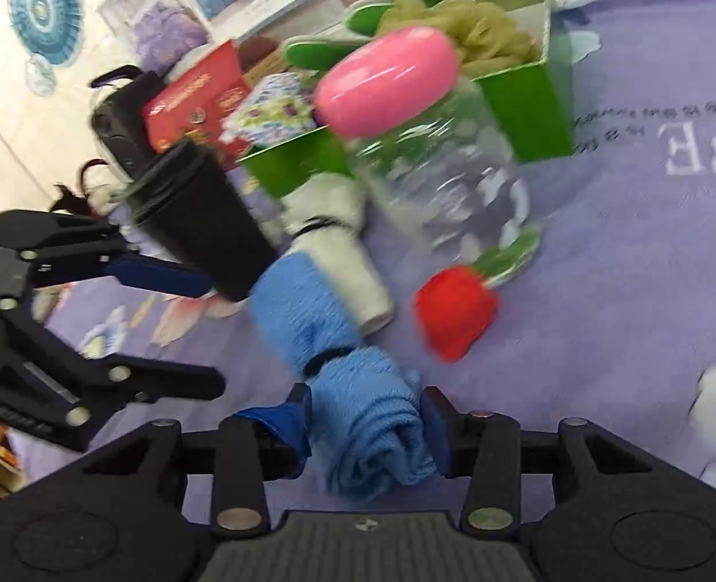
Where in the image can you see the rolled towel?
(345, 341)

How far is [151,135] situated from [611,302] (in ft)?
2.22

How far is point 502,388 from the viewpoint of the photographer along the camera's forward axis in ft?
0.55

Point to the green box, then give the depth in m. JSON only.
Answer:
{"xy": [531, 105], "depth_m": 0.223}

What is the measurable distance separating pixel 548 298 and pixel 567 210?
0.06 meters

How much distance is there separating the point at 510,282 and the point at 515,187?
48 millimetres

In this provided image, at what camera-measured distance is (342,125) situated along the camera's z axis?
171 mm

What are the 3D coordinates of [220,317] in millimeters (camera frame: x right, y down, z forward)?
(-112, 22, 335)

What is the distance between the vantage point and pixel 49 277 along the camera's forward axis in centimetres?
18.1

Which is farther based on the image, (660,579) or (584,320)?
(584,320)

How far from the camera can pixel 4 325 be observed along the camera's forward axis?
135 millimetres

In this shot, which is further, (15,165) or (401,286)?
(15,165)

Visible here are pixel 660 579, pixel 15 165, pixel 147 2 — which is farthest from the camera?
pixel 15 165

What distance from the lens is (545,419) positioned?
14.5 centimetres

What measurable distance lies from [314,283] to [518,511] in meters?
0.16

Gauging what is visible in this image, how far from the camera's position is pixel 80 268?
0.20 m

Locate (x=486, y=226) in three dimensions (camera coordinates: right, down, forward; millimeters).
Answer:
(59, -30, 190)

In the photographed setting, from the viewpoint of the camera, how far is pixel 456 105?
0.527 ft

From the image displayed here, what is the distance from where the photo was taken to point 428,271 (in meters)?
0.25
